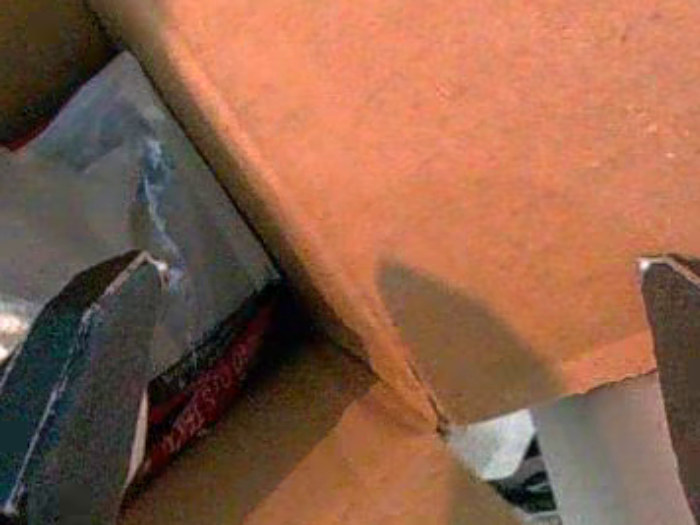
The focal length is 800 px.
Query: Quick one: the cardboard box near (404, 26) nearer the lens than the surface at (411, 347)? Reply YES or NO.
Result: YES
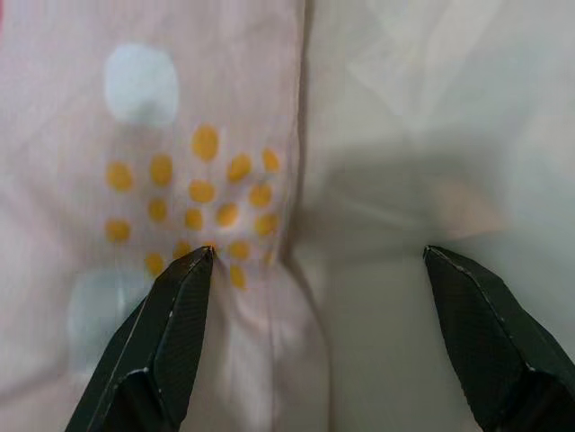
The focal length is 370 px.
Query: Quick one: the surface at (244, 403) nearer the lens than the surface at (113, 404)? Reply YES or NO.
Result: NO
